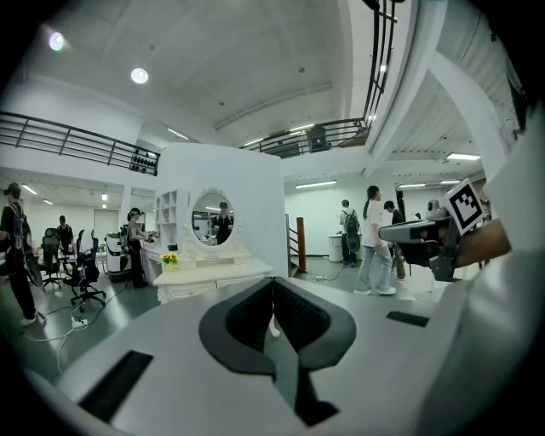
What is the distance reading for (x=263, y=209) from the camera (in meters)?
1.650

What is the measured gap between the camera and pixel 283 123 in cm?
541.8

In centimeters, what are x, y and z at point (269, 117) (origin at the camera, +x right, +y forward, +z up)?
(-11.5, 498.6, 447.9)

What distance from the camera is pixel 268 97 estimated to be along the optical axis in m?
3.912

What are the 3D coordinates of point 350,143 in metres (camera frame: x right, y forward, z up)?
(2.014, 2.758, 1.895)

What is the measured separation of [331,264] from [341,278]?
957 millimetres

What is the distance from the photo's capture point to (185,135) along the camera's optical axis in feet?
13.411

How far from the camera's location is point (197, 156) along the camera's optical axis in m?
2.239

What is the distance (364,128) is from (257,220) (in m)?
3.619

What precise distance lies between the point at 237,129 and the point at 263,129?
1289 millimetres

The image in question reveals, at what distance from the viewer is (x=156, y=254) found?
5.782 feet

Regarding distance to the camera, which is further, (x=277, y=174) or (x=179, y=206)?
(x=179, y=206)

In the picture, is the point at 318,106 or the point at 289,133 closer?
the point at 289,133

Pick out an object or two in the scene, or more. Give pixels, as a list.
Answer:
- oval mirror (211, 219)

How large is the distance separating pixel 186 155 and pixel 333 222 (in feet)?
14.691

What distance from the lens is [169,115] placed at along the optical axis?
321.3cm

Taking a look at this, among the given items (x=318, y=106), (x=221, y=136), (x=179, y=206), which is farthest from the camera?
(x=221, y=136)

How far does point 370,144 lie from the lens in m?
2.326
